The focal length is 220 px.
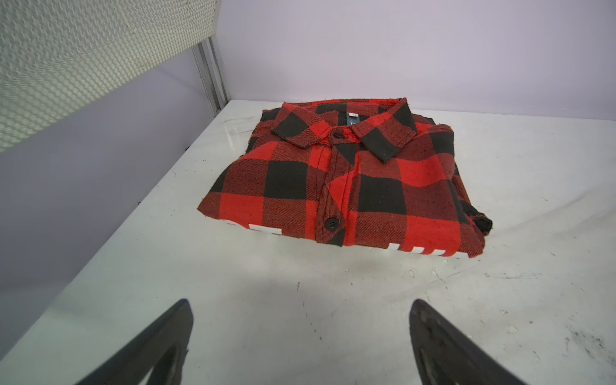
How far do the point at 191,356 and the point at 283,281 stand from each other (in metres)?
0.079

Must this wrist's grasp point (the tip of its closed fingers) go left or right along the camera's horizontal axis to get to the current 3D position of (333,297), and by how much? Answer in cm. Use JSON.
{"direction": "right", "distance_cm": 2.4}

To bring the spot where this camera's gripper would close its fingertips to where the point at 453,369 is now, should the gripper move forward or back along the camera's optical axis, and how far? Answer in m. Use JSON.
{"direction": "back", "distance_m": 0.024}

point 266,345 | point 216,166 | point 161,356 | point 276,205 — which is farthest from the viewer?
point 216,166

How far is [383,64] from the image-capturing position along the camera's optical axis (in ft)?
1.175

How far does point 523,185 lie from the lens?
0.240 metres

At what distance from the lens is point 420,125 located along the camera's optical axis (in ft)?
0.892

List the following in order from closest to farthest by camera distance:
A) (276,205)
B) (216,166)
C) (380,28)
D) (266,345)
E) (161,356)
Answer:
(161,356), (266,345), (276,205), (216,166), (380,28)

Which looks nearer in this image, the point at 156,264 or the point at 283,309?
the point at 283,309

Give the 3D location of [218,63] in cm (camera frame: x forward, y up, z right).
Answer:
(41.0, 22.4, -16.2)

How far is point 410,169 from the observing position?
20.7 centimetres

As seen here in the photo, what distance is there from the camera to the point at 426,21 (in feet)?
1.027

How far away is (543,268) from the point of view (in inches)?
7.06

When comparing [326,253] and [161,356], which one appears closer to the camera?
[161,356]

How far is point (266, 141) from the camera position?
0.242 m

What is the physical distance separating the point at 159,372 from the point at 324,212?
0.131 meters

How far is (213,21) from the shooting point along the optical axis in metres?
0.202

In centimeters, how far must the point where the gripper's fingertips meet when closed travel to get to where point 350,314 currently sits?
8.8

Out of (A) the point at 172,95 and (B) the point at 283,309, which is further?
(A) the point at 172,95

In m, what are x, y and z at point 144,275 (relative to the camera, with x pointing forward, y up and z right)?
(0.195, -0.072, -0.143)

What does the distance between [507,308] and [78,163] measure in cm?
40.7

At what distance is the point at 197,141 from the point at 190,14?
188mm

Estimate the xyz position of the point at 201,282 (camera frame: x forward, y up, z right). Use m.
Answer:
(0.187, -0.075, -0.088)

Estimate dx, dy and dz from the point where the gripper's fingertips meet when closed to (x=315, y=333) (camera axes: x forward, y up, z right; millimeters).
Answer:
(63, -47, 10)

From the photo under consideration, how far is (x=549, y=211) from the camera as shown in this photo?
0.216 meters

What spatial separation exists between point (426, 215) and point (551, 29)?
34.8 centimetres

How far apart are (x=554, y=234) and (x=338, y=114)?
23.5 centimetres
